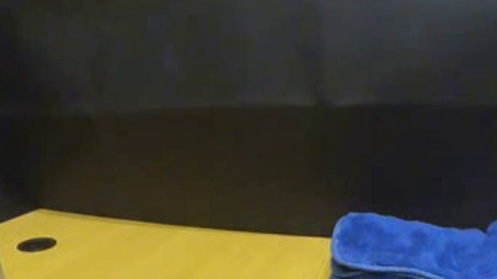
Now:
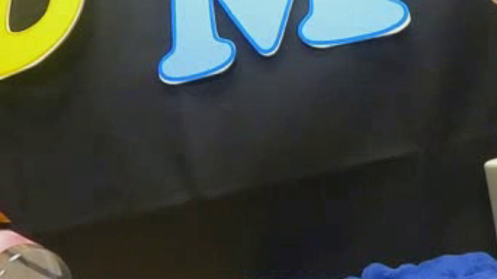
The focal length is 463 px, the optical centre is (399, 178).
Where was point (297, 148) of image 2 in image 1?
[450, 74]
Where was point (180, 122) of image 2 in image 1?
[317, 14]
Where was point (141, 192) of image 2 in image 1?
[250, 87]
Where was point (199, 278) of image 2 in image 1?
[298, 197]
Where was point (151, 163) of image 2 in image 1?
[271, 56]
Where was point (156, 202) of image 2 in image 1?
[265, 101]
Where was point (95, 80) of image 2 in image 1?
out of view
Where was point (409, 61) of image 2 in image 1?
out of view
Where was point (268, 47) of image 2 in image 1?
out of view
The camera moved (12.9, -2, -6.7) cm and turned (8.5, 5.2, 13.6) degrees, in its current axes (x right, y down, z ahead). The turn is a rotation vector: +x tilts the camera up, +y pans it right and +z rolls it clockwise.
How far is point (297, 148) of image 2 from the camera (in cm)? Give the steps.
Match in image 1: (450, 74)
Lens distortion: too large to triangulate
Depth by eye ~ 63.5 cm
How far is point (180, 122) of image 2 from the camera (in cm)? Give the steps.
Match in image 1: (317, 14)
Lens distortion: too large to triangulate
Depth by eye ~ 62.4 cm
